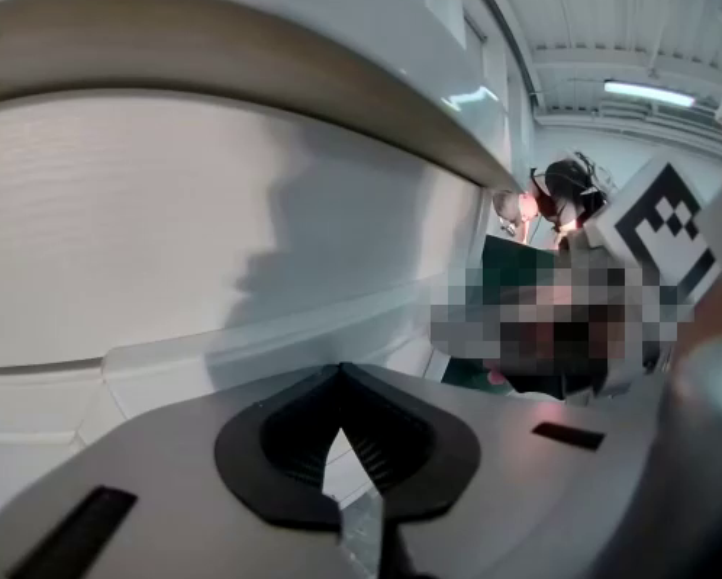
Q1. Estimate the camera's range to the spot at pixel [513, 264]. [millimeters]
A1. 350 mm.

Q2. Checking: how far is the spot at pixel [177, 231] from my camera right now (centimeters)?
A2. 5.5 cm.

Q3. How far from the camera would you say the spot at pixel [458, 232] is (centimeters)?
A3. 19.8 cm.

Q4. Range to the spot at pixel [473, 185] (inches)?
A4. 7.3 in.

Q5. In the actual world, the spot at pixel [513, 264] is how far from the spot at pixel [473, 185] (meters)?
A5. 0.237 m.

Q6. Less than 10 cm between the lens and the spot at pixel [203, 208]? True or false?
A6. True.

